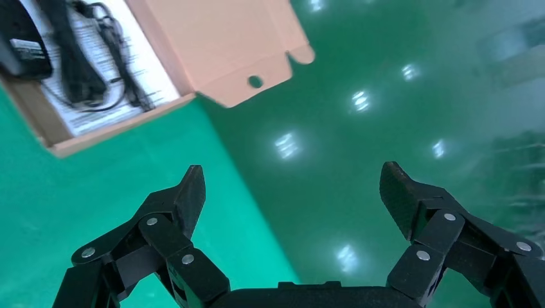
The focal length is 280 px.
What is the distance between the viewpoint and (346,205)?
58.3cm

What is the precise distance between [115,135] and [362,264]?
20.11 inches

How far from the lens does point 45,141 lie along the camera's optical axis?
1.051 ft

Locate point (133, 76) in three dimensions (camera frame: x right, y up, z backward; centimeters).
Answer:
(-19.6, 11.3, -38.8)

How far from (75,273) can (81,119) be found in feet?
1.100

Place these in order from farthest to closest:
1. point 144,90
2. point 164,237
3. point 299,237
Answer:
point 299,237
point 144,90
point 164,237

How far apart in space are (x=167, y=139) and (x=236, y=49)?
0.561 feet

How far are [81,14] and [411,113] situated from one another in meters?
0.740

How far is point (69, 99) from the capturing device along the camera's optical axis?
34.3 cm

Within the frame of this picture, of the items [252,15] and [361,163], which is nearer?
[252,15]

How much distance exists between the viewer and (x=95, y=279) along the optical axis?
0.254 ft

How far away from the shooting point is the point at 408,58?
0.773 m

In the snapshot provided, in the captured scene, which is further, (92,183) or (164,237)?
(92,183)

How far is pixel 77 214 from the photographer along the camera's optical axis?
1.102ft

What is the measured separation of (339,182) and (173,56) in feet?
1.274

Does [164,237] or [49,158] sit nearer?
[164,237]

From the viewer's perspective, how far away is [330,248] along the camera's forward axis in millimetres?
541

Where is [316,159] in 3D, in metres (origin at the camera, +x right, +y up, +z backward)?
(0.084, -0.005, -0.559)

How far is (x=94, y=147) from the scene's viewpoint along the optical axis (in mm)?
357

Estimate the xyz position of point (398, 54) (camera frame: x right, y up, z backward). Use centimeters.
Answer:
(33.4, 27.8, -75.2)

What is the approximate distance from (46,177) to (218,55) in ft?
0.873

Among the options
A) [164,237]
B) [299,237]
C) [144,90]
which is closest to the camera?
[164,237]

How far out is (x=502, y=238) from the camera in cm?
9.0
